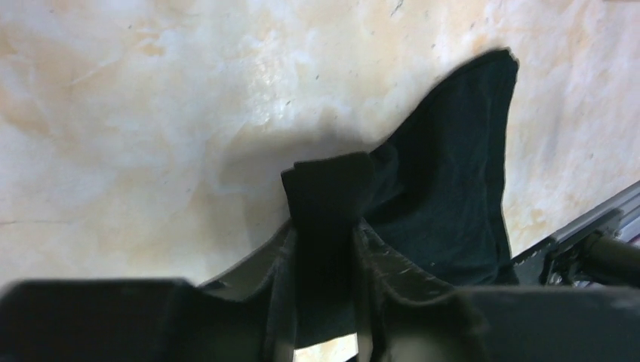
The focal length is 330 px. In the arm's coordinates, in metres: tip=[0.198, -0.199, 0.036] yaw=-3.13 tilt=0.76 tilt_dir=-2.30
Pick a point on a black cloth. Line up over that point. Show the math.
Black cloth: at (423, 186)
Spot straight below the gripper: (325, 223)
Gap right in the image ≈ 0.080 m
Gap up in the image ≈ -0.001 m
Image right, in the arm's axes = (cos(yaw), sin(yaw)) = (cos(-3.13), sin(-3.13)) = (-1.000, -0.012)
Image up, in the arm's axes = (-sin(yaw), cos(yaw)) = (0.012, -1.000)
Move = gap right × image right + gap up × image up = 0.080 × (-1.000, -0.012) + (-0.001) × (0.012, -1.000) = (-0.080, 0.000) m
Goal = tip + move = (0.198, -0.199) + (-0.080, 0.000) = (0.118, -0.199) m
Length of the move = √((-0.080)² + 0.000²) = 0.080 m
Lined up before the move (within 0.02 m)? 0.080 ≥ 0.02, so no
